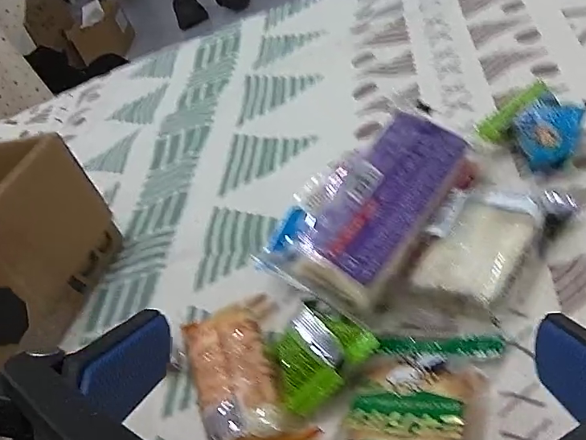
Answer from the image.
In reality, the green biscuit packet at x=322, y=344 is 0.046 m wide.
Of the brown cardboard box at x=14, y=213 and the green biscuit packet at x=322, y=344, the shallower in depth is the green biscuit packet.
